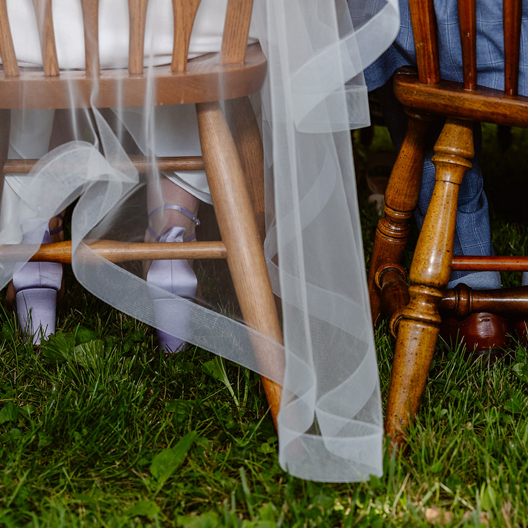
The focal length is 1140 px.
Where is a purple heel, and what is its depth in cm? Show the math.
Location: (173, 285)
Edges: (172, 353), (173, 204)
Size in the image = √((173 − 172)² + (353 − 204)²) = 149 px
Physical size ≈ 18.6 cm
Distance from the camera = focal length × physical size ÷ size in the image = 1140 × 18.6 ÷ 149 = 142.3 cm
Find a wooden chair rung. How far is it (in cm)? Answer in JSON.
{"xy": [105, 251], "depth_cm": 131.3}
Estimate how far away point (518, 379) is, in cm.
150.6
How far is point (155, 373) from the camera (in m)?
1.50
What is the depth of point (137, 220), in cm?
140.4
